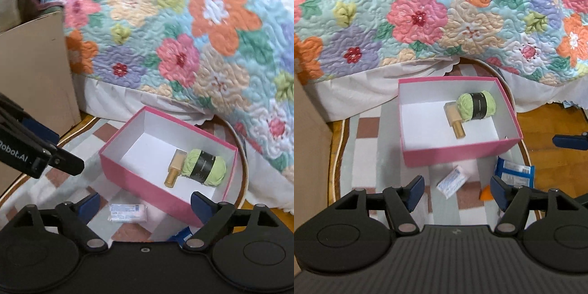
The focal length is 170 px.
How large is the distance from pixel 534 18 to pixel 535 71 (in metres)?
0.17

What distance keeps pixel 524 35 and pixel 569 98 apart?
439mm

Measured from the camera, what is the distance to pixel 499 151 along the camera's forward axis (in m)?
0.41

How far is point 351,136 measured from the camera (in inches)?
16.52

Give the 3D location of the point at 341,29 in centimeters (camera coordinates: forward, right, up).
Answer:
(24.4, -21.8, 24.2)

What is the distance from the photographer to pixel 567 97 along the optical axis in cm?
54.7

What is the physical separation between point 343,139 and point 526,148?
0.55 metres

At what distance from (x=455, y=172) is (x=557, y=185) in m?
0.36

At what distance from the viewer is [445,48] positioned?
384mm

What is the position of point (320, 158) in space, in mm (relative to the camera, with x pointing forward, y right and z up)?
(330, -293, -30)

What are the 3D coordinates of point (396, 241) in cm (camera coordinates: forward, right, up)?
(5.5, -1.7, -3.6)

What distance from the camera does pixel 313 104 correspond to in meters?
0.35

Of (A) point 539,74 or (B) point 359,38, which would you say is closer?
(B) point 359,38

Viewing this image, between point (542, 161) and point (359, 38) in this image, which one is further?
point (542, 161)

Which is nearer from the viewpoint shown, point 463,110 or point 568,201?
point 568,201

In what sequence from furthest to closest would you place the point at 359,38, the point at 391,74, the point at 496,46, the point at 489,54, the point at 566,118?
the point at 566,118, the point at 391,74, the point at 489,54, the point at 496,46, the point at 359,38

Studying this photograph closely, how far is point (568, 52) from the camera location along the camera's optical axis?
0.29 m

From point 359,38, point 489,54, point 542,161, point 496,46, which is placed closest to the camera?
point 359,38

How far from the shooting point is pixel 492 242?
5.3cm

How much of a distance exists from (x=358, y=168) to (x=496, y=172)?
1.170 feet

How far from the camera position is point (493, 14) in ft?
0.84

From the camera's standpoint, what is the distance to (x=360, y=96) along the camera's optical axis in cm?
41.3

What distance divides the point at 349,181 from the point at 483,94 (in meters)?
0.42
